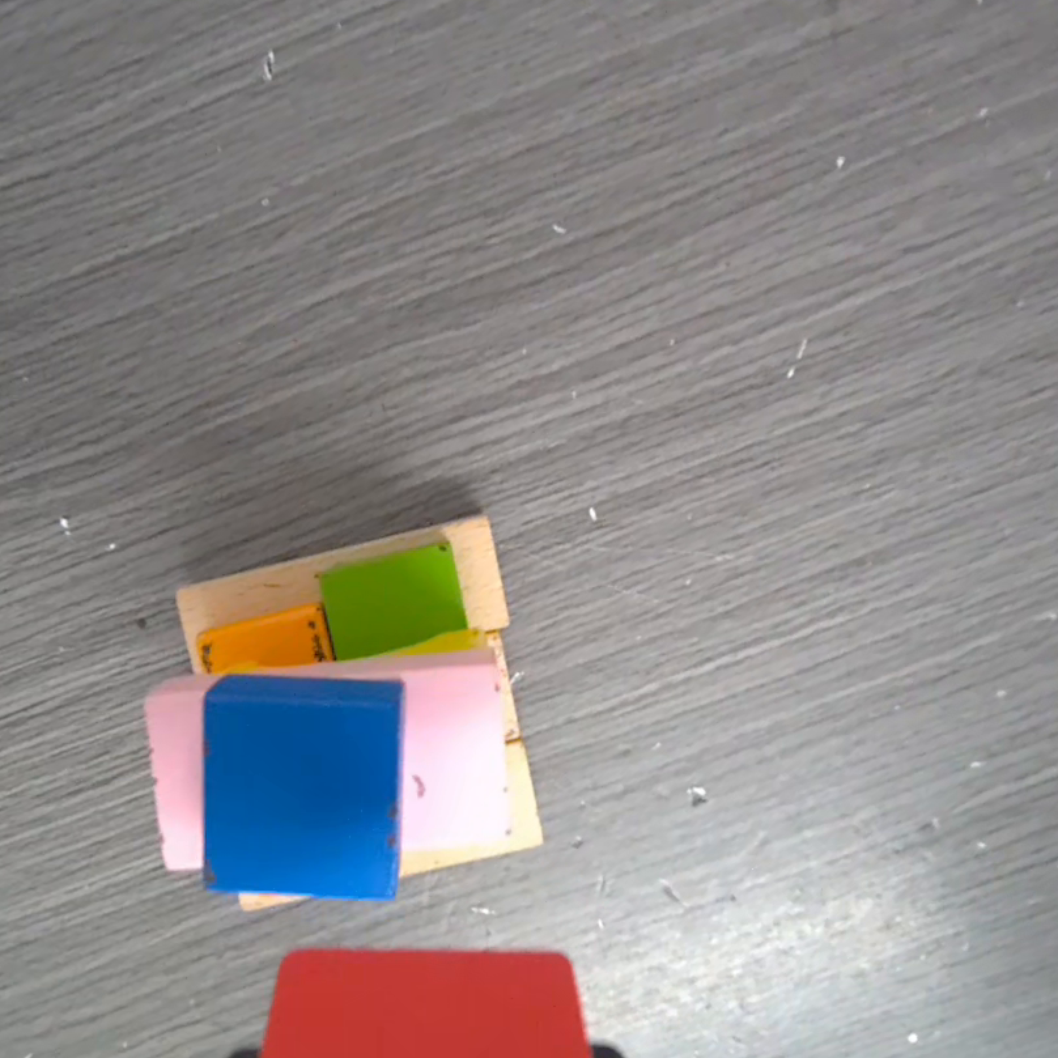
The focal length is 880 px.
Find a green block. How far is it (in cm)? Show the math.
Pixel: (389, 598)
Opposite edges: (325, 618), (459, 588)
Size in pixels = sqrt((459 - 325)^2 + (618 - 588)^2) = 137 px
Actual size ≈ 2.9 cm
Depth = focal length * actual size / size in pixels = 880 * 2.9 / 137 = 18.6 cm
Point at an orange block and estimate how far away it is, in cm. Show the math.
Pixel: (267, 642)
Opposite edges: (200, 654), (327, 631)
Size in pixels = sqrt((327 - 200)^2 + (654 - 631)^2) = 129 px
Actual size ≈ 2.8 cm
Depth = focal length * actual size / size in pixels = 880 * 2.8 / 129 = 19.1 cm
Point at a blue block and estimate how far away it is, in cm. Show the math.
Pixel: (301, 740)
Opposite edges: (299, 893), (304, 679)
Size in pixels = sqrt((304 - 299)^2 + (893 - 679)^2) = 214 px
Actual size ≈ 3.2 cm
Depth = focal length * actual size / size in pixels = 880 * 3.2 / 214 = 13.2 cm
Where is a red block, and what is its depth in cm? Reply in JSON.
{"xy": [424, 1050], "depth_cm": 7.6}
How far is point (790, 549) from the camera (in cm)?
21.3
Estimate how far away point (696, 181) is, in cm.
20.5
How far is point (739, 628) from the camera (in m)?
0.21
